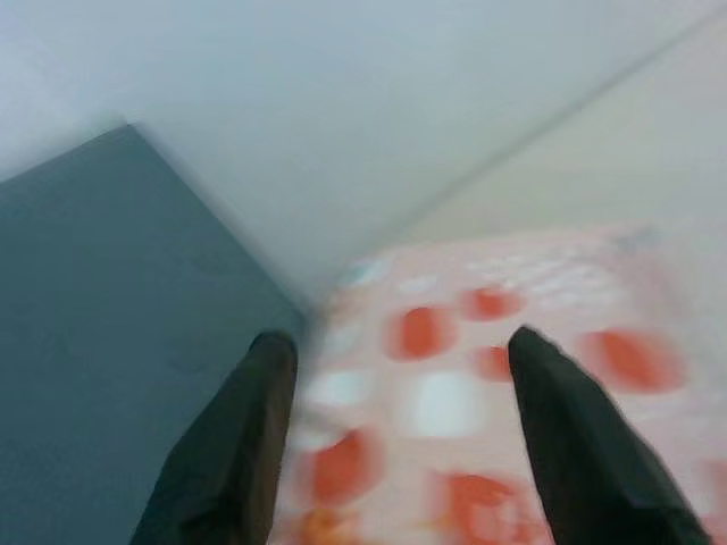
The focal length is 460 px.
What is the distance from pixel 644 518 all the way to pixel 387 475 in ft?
0.683

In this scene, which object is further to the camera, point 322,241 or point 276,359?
point 322,241

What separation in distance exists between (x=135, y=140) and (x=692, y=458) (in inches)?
28.17

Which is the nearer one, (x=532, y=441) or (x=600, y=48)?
(x=532, y=441)

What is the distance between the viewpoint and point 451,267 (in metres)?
0.450

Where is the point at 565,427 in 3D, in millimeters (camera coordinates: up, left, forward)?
(-26, -33, 77)

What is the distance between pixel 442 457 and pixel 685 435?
0.464 feet

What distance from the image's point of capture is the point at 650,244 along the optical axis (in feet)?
1.387

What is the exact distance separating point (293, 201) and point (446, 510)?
2.175 ft

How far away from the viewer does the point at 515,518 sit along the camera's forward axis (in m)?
0.231

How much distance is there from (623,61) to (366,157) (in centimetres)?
50.7

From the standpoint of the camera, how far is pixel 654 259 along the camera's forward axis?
0.407m

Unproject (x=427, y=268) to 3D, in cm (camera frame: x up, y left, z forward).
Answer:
(0.3, -6.0, 46.0)

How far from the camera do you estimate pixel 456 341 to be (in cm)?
35.7

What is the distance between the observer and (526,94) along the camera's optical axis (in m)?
0.833

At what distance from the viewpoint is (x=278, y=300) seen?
0.810m

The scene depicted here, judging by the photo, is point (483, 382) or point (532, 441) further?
point (483, 382)

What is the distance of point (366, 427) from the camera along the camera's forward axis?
0.288 meters

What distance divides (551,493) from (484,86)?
837 mm

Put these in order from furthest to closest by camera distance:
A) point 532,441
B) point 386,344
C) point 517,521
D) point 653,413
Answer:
point 386,344 → point 653,413 → point 517,521 → point 532,441

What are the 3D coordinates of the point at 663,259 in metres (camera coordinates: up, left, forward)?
(0.012, -0.302, 0.470)

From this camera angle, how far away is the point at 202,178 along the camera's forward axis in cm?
77.7

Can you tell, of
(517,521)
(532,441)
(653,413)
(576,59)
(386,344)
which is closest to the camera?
(532,441)
